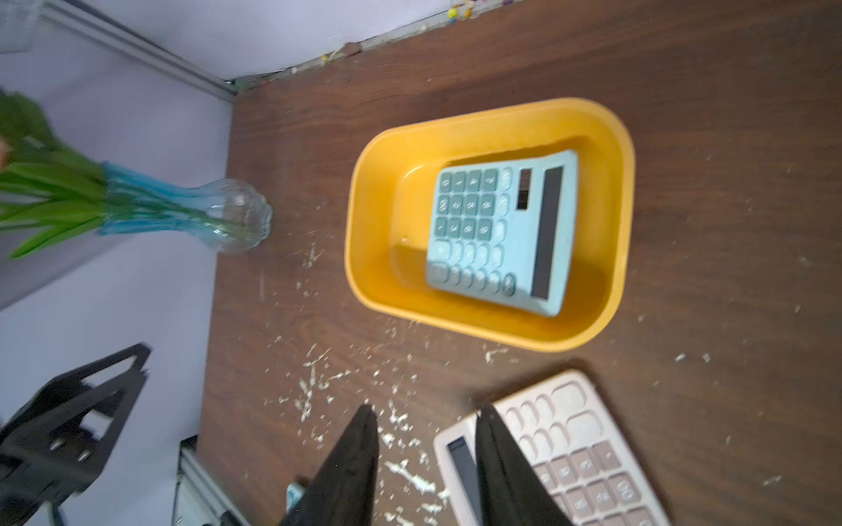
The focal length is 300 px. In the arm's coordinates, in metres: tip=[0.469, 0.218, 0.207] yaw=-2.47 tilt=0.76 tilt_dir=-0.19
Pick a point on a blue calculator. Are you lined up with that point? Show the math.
Blue calculator: at (504, 207)
Spot straight below the gripper: (522, 350)
Gap right in the image ≈ -0.020 m
Gap up in the image ≈ 0.105 m
Image right, in the arm's axes = (cos(yaw), sin(yaw)) = (cos(-2.47), sin(-2.47)) = (-0.783, -0.622)
Image up, in the arm's axes = (-sin(yaw), cos(yaw)) = (0.622, -0.783)
Move = gap right × image right + gap up × image up = -0.020 × (-0.783, -0.622) + 0.105 × (0.622, -0.783) = (0.081, -0.070) m
New position = tip + move = (0.469, 0.218) + (0.081, -0.070) = (0.550, 0.148) m
Length of the move = √(0.081² + (-0.070)²) = 0.107 m
Lined up (within 0.02 m)? 0.107 ≥ 0.02, so no
